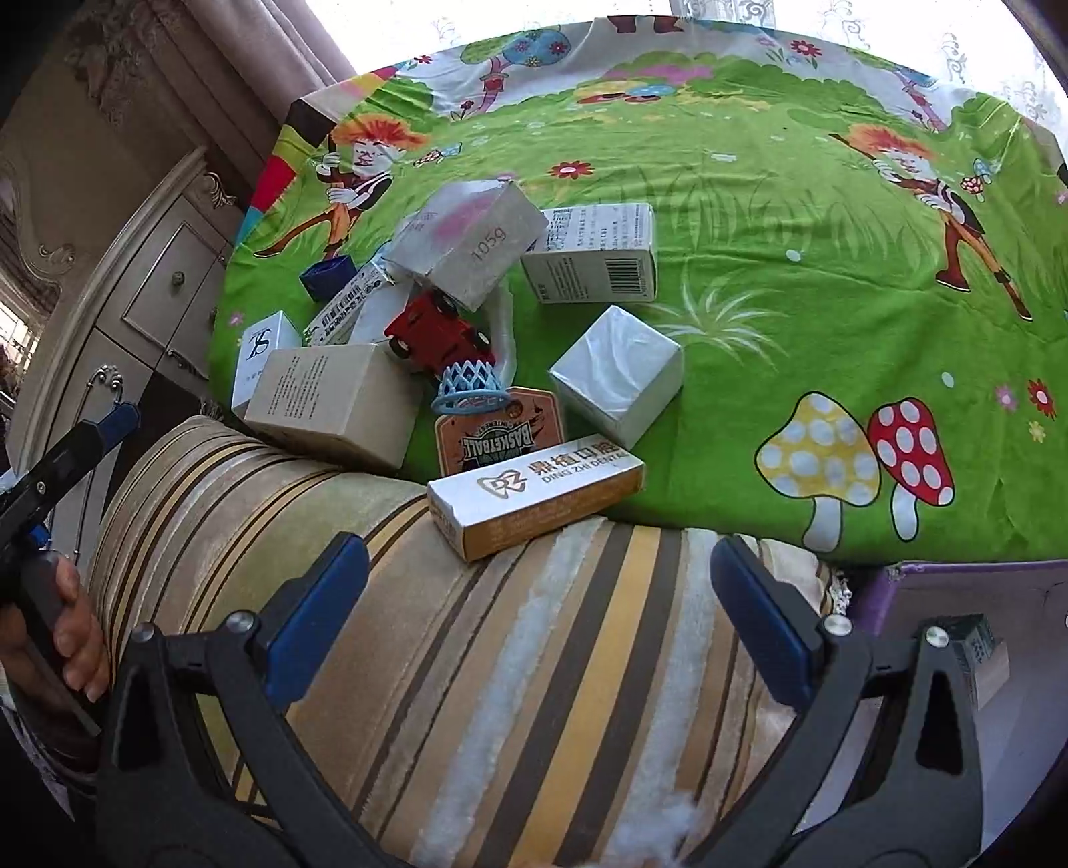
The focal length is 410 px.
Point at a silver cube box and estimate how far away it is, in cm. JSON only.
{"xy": [618, 384], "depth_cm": 16.0}
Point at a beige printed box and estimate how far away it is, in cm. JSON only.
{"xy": [334, 404], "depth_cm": 17.9}
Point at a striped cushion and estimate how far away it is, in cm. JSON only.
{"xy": [508, 668], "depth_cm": 9.5}
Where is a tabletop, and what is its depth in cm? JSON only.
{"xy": [768, 221], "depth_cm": 21.7}
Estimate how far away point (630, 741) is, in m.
0.078
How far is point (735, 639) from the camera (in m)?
0.098
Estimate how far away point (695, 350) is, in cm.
19.3
